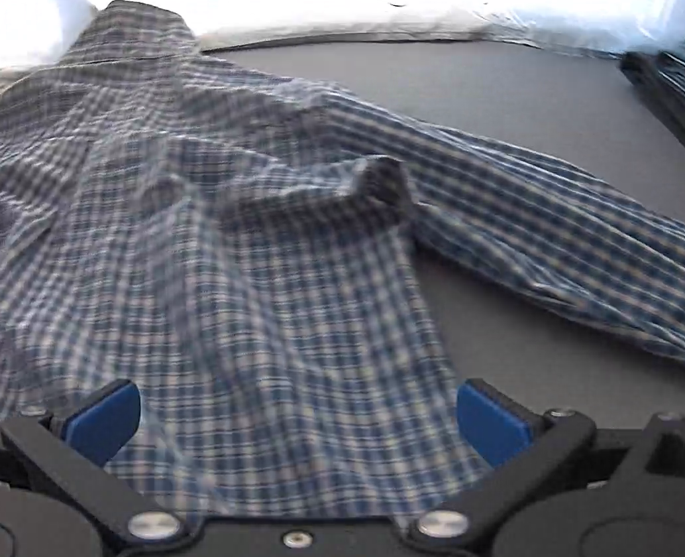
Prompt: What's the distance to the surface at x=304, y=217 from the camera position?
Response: 10.9in

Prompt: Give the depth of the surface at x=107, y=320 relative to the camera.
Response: 9.4in

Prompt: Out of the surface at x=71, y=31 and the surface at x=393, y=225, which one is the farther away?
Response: the surface at x=71, y=31

